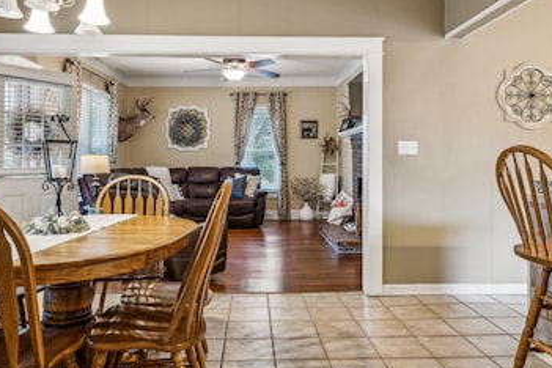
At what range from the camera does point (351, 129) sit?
695 cm

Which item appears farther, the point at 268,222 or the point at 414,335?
the point at 268,222

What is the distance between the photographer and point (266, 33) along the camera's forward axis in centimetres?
379

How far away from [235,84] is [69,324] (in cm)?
688

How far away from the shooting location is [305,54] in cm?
382

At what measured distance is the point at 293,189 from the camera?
8.55 meters

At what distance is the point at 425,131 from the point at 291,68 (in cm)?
391

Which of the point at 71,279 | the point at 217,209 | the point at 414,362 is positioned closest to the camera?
the point at 71,279

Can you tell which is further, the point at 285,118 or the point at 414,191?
the point at 285,118

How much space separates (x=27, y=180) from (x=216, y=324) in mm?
2307

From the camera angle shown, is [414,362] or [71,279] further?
[414,362]

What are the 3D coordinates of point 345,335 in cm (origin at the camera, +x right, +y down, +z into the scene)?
(41, 92, 292)

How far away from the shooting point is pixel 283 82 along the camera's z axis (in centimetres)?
836

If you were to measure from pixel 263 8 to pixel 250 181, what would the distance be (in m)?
4.17

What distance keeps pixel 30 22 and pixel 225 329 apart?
2073 mm

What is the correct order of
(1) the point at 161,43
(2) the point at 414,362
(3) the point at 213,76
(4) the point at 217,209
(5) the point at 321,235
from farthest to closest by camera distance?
(3) the point at 213,76 > (5) the point at 321,235 > (1) the point at 161,43 > (2) the point at 414,362 > (4) the point at 217,209

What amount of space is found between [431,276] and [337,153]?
4866 mm

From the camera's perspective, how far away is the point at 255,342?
9.15ft

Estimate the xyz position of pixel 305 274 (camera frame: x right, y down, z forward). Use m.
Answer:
(0.27, 0.83, 4.42)

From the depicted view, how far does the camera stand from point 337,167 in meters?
8.60

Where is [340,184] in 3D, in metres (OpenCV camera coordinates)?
(1.12, 0.01, 8.44)

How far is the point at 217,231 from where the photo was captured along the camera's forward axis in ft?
5.57

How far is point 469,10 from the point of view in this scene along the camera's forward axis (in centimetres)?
338
